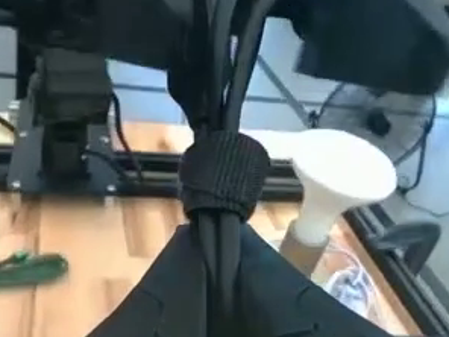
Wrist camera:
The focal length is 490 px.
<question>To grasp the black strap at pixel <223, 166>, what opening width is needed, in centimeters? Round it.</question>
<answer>I'd estimate 2 cm.</answer>
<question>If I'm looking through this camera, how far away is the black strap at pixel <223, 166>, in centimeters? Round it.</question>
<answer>That's 10 cm.</answer>
